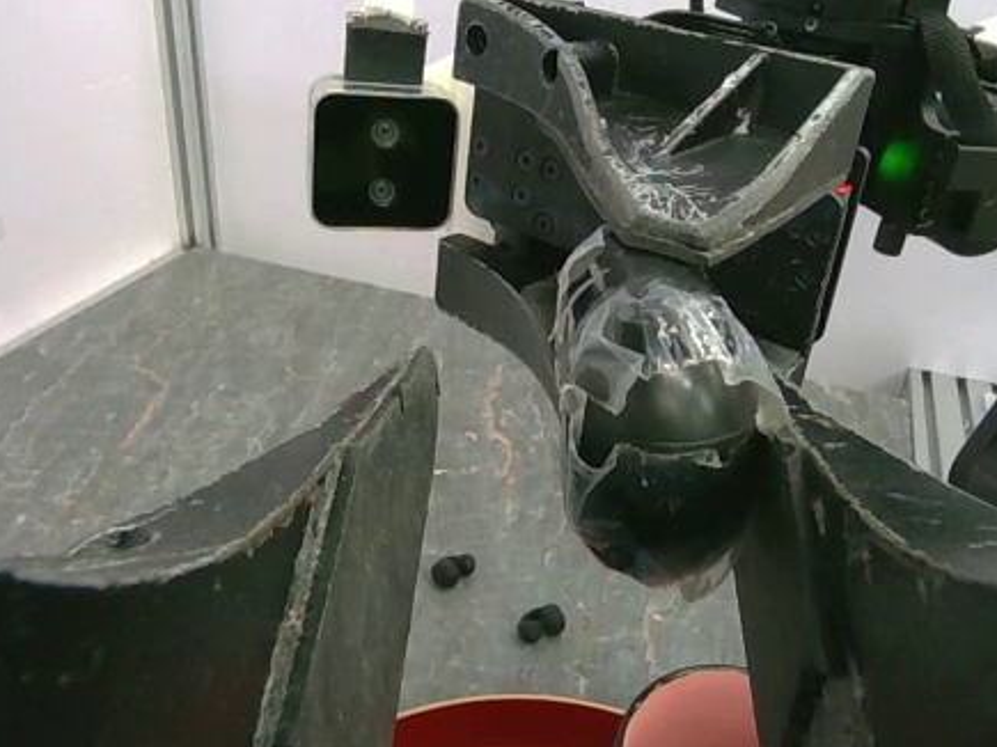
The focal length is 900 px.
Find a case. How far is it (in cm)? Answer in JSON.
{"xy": [649, 461], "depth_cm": 10.4}
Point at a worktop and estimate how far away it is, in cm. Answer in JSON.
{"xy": [186, 392], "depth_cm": 68.2}
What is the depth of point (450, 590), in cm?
52.7
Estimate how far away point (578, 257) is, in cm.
14.1
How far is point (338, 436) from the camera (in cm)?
10.5
